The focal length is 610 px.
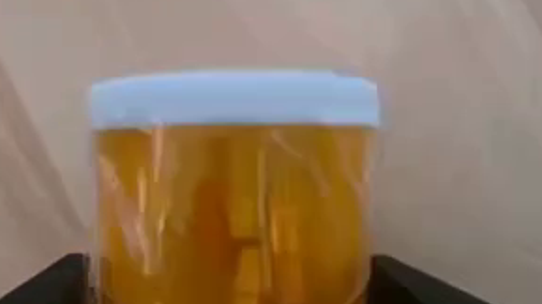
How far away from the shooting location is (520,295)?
115mm

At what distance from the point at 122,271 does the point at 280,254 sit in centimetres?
2.4

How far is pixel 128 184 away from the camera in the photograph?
0.089 metres

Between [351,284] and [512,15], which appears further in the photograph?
[512,15]

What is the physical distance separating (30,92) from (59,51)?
0.010 m

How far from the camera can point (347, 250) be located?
0.098 m

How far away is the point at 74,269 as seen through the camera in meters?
0.089

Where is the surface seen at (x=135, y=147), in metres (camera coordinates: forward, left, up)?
(0.088, 0.020, 0.001)

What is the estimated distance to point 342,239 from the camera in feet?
0.316

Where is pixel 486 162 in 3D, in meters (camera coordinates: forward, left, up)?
(0.117, -0.039, -0.002)

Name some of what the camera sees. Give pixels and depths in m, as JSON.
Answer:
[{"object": "white cap", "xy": [235, 100], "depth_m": 0.087}]

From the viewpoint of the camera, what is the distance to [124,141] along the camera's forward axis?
89 mm

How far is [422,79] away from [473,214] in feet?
0.087

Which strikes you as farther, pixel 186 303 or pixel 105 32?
pixel 105 32

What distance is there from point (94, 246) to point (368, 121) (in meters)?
0.058

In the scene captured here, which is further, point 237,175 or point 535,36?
point 535,36

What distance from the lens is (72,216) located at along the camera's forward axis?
11.7 cm

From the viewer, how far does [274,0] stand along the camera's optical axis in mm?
121
